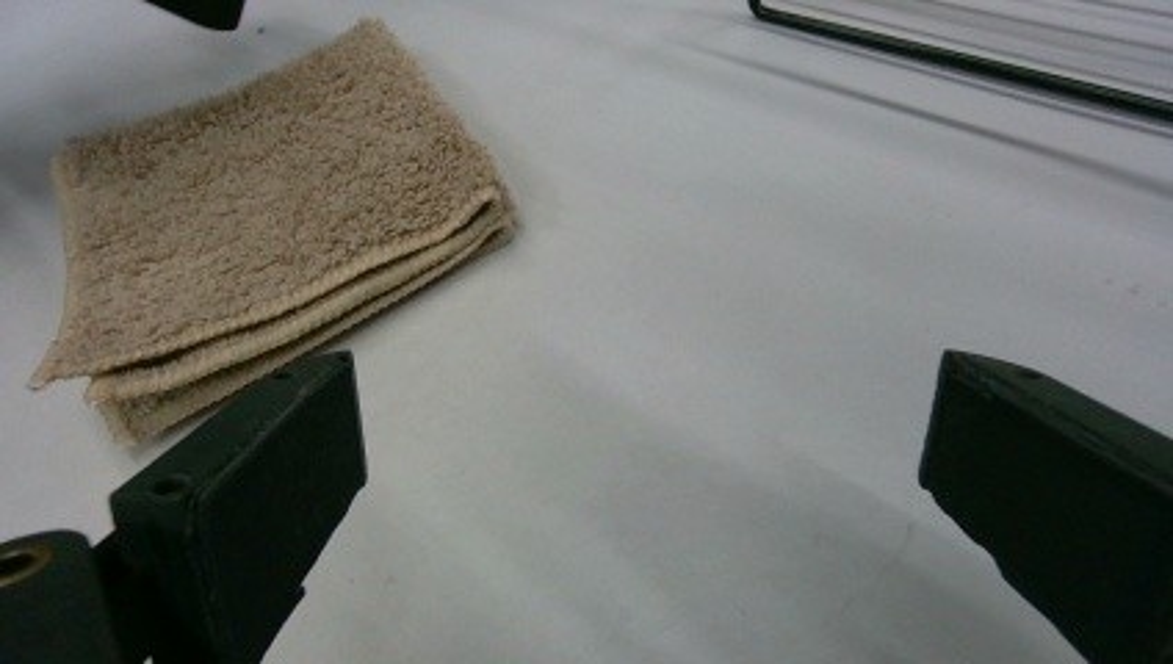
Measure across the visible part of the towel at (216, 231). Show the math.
True size ≈ 12.7 cm
Edge pixels: (63, 316), (446, 106)
Size in pixels = √((446 - 63)² + (316 - 106)²) = 437 px
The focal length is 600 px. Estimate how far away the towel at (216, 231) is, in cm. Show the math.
Depth = focal length · true size / size in pixels = 600 · 12.7 / 437 = 17.4 cm
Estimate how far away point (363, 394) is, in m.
0.159
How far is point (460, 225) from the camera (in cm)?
17.5
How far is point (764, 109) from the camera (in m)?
0.193
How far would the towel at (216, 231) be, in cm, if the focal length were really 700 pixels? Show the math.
Depth = focal length · true size / size in pixels = 700 · 12.7 / 437 = 20.3 cm
